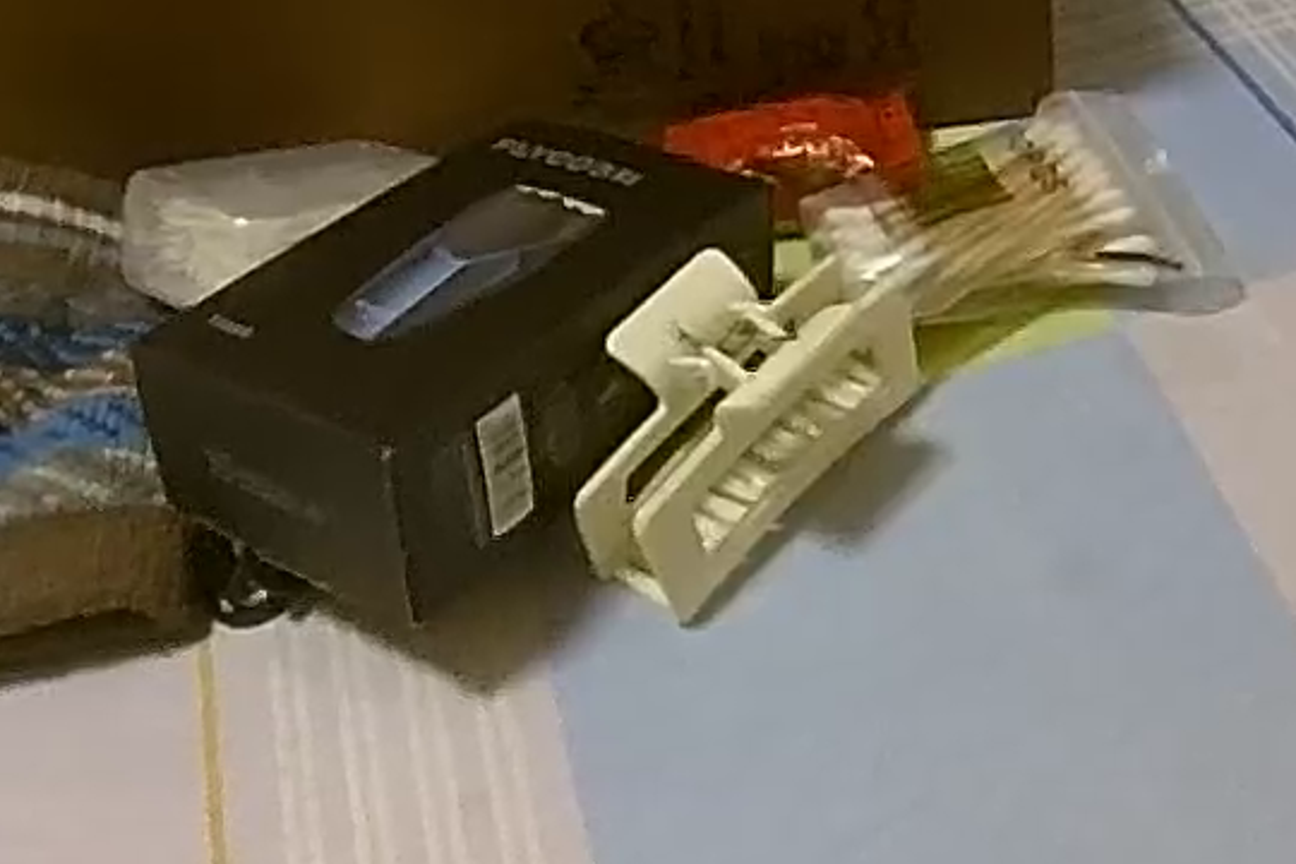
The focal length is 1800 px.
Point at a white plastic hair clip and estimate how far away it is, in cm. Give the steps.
Pixel: (769, 394)
Edges: (634, 311), (811, 483)
Size in pixels = √((811 − 634)² + (483 − 311)²) = 247 px
Real size ≈ 5.3 cm
Depth = focal length × real size / size in pixels = 1800 × 5.3 / 247 = 38.6 cm
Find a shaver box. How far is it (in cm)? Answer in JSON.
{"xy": [397, 404], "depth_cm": 34.2}
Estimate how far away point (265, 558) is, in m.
0.376
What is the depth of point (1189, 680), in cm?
34.2
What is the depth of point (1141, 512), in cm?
37.1
